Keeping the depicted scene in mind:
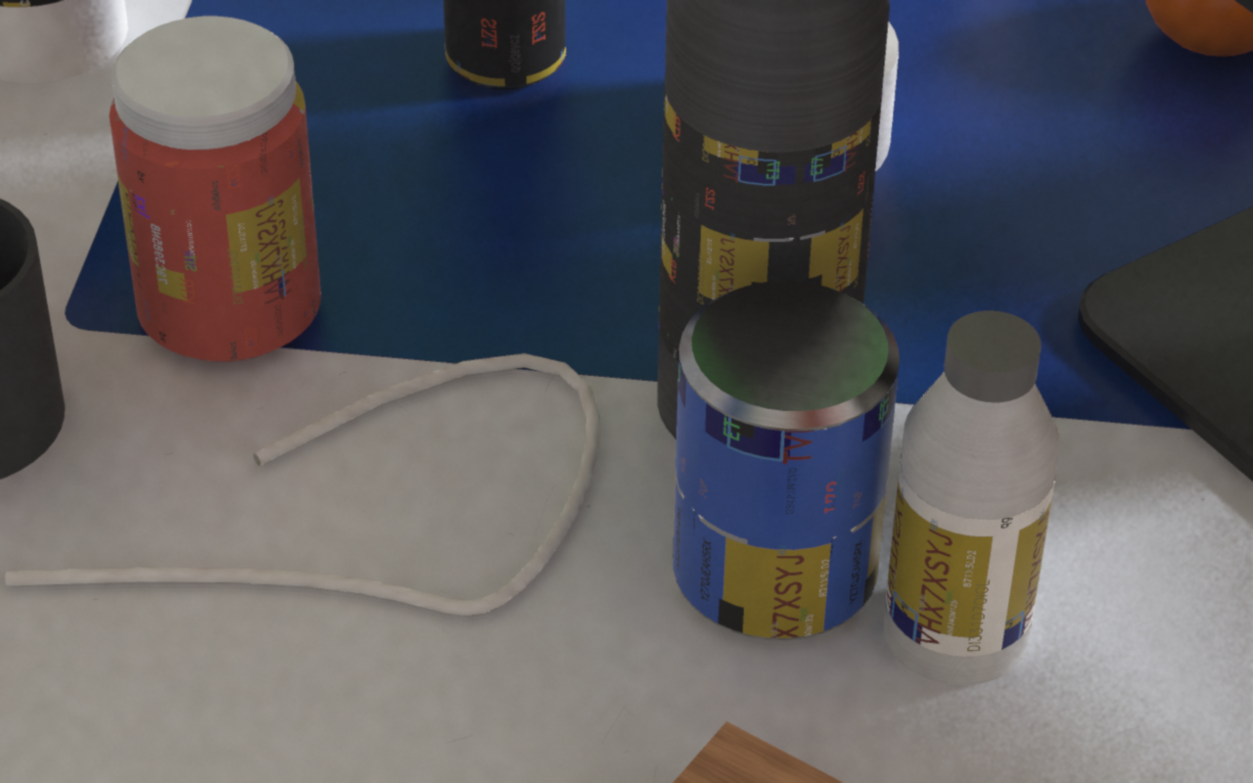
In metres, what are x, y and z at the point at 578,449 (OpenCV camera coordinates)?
(-0.018, 0.022, 1.060)

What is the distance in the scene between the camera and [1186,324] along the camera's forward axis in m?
1.101

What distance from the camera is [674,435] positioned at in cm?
106.4

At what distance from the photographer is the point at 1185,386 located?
1075 mm

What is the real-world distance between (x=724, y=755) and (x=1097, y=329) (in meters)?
0.279

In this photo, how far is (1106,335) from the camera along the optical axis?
109.6 centimetres

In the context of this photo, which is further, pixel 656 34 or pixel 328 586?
pixel 656 34

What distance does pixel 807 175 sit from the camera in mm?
960

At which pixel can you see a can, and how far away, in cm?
(782, 458), 92.5 cm

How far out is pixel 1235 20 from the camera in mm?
1212

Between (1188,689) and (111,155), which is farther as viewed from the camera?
(111,155)

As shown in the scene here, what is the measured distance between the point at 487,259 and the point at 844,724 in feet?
0.915

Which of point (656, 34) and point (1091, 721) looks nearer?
point (1091, 721)

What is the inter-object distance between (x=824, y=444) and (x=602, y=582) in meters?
0.125

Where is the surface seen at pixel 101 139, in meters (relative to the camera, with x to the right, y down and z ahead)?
(-0.224, -0.108, 1.198)

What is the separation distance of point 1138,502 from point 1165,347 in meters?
0.078

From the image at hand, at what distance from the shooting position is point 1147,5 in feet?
4.078

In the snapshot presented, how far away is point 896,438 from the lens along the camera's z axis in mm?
1066
